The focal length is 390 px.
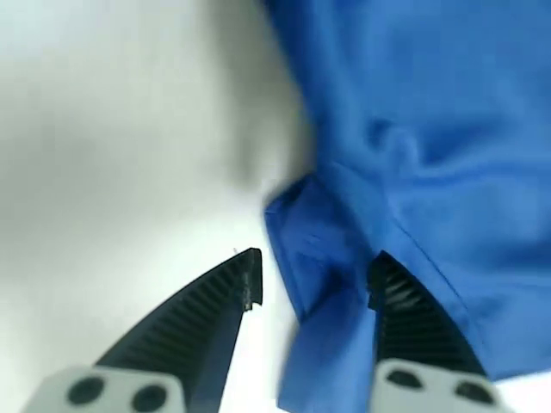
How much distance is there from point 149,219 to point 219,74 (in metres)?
0.06

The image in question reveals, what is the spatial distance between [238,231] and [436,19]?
0.10 metres

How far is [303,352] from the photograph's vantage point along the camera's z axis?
159 millimetres

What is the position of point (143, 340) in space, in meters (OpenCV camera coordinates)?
(-0.031, 0.030, 0.087)

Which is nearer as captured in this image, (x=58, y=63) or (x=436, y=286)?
(x=58, y=63)

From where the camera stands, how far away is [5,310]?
0.15m

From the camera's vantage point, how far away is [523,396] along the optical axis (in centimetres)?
18.0

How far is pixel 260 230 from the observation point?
15.0cm

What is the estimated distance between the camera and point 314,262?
5.88 inches

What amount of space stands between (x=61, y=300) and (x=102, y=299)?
0.60 inches

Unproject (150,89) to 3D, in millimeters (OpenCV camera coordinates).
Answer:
(-46, -40, 134)

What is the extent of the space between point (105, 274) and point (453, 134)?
141 millimetres

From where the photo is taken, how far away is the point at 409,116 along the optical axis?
14.4 centimetres

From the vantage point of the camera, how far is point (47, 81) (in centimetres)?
13.0

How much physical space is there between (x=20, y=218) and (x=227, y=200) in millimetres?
74

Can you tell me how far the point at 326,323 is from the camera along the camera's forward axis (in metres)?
0.15

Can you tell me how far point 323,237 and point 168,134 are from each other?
67 mm

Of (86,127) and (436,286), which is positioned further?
(436,286)

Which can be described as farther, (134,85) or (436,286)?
(436,286)

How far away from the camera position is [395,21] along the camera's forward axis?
136 millimetres

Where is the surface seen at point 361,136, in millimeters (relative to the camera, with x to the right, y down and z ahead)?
(28, -25, 139)
